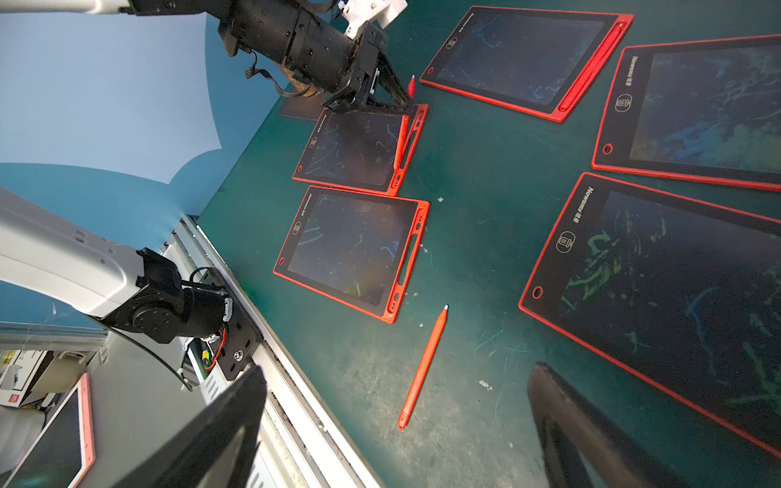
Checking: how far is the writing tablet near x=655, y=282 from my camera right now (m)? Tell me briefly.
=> 0.224 meters.
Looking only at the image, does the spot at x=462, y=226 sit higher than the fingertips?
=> Yes.
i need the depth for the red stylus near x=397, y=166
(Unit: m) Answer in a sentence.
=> It's 0.392 meters away.
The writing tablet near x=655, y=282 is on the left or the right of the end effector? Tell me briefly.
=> My answer: right.
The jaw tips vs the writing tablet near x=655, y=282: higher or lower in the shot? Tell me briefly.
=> The jaw tips are lower in the shot.
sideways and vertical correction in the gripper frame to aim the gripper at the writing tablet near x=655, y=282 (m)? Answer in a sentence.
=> You'd move 0.215 meters right and 0.049 meters down.
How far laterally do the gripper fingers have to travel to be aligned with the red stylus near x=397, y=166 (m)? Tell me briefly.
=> About 0.006 meters right.
